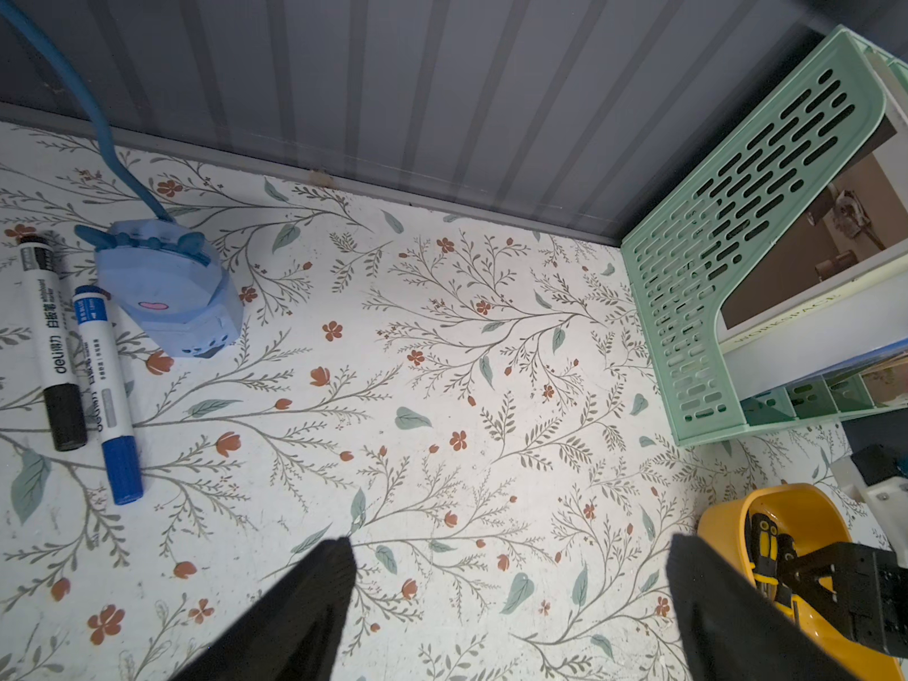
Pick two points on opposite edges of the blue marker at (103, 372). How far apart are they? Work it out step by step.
Physical span: about 14.0 cm
Edge pixels: (87, 285), (129, 502)
Span in the image = sqrt((129 - 87)^2 + (502 - 285)^2) = 221 px
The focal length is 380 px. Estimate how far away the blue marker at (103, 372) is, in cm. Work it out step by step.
Distance = focal length * physical span / span in the image = 380 * 14.0 / 221 = 24.1 cm
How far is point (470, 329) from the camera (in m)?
0.380
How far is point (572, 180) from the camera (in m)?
0.443
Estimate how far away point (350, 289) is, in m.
0.346
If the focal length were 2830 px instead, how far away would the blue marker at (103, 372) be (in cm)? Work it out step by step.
Distance = focal length * physical span / span in the image = 2830 * 14.0 / 221 = 179.3 cm
